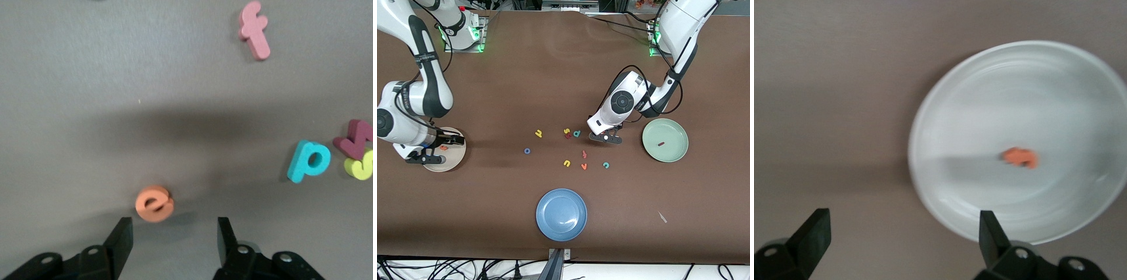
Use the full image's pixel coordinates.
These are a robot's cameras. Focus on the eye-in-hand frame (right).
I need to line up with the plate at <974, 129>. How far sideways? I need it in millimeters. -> Right by 60 mm.
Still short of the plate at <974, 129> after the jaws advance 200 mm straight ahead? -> Nope.
